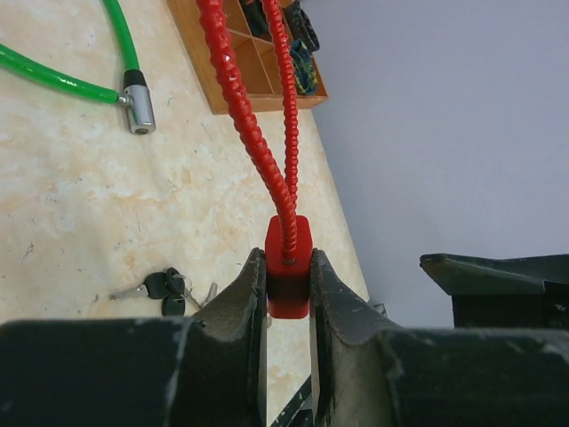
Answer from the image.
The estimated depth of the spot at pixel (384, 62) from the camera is 0.709 metres.
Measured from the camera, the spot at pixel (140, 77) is 0.316 metres away.
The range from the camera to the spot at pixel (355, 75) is 0.739 metres.
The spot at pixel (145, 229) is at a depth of 0.298 metres.
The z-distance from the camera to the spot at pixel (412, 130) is 0.700 metres.
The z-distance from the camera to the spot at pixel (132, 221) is 0.290 metres.
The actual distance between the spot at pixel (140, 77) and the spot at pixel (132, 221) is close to 0.134 metres.
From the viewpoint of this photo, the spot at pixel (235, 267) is 0.387 metres away.
